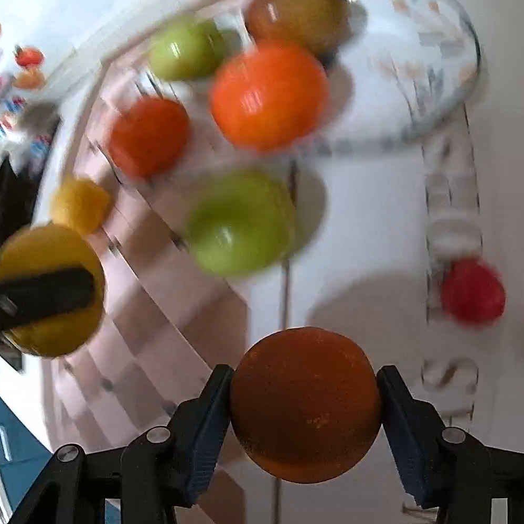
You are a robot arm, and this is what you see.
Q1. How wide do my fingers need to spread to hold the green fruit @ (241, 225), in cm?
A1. 5.4 cm

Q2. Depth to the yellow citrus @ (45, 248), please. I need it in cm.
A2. 9.8 cm

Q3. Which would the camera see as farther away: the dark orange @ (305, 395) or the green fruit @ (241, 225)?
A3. the green fruit

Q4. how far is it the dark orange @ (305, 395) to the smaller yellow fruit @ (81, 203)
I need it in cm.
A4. 24.6 cm

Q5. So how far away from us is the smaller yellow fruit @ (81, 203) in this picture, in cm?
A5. 21.6 cm

